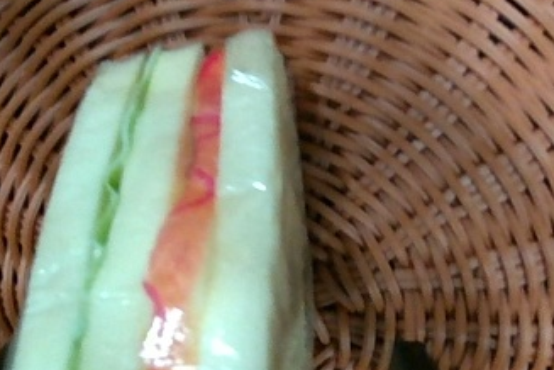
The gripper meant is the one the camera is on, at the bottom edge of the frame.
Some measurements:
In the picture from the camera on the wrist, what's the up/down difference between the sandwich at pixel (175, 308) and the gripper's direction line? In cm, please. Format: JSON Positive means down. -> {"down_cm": -3.1}
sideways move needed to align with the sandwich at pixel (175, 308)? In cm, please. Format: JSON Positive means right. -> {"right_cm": -0.5}
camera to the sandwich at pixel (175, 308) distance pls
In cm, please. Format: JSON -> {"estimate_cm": 11.7}
